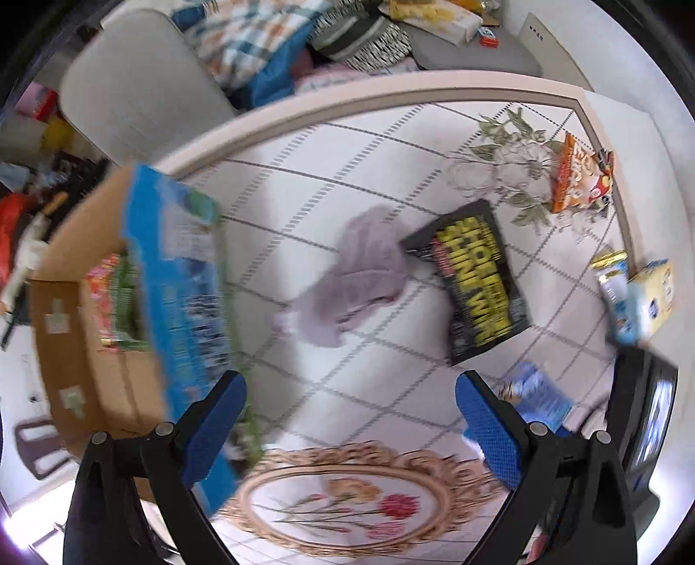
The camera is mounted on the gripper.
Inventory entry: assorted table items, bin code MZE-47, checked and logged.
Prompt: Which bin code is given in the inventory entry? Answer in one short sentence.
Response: The bin code is MZE-47.

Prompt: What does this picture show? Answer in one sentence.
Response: A gripper with blue pads is over a table with a patterned white cover, which holds a crumpled lilac cloth, a black packet with yellow lettering, other colourful packets and an open cardboard box.

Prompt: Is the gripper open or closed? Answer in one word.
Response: Open

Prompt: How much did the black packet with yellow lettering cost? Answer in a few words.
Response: Can't tell from the photo

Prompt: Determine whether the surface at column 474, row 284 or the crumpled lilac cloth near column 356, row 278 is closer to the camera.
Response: surface at column 474, row 284

